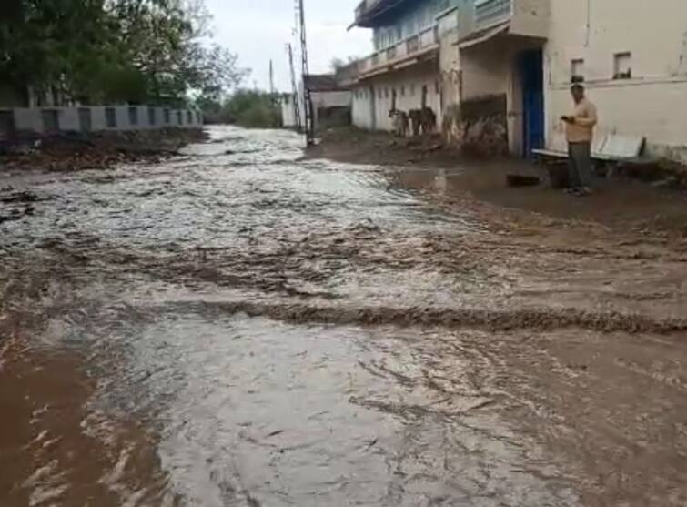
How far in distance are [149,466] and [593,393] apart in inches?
95.1

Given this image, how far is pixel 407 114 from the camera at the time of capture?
31734 millimetres

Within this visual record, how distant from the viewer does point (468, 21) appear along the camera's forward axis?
69.7ft

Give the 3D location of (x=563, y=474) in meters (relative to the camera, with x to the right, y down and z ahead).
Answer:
(0.97, 0.98, 3.65)

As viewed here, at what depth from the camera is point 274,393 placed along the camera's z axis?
4.82 meters

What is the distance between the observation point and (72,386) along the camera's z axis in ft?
16.8

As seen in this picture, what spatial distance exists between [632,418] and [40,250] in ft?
25.4

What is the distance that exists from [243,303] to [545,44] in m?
13.3

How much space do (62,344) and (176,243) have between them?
409 cm

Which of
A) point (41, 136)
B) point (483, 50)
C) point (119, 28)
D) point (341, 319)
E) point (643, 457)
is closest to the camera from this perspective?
point (643, 457)

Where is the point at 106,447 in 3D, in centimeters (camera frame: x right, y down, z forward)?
(-119, 98, 416)

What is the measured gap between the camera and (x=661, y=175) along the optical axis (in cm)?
1327

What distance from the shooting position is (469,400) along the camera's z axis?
459cm

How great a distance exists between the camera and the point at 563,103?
17.4 metres

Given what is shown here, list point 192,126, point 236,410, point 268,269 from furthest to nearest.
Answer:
point 192,126
point 268,269
point 236,410

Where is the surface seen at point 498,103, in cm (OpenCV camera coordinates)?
(392, -381, 2094)

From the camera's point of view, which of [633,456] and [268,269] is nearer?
[633,456]

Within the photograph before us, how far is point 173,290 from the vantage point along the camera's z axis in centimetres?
747

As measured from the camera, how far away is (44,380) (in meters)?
5.27

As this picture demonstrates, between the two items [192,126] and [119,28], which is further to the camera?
[192,126]

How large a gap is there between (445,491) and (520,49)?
708 inches

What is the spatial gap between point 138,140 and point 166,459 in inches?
1292

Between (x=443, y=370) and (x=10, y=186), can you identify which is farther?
(x=10, y=186)
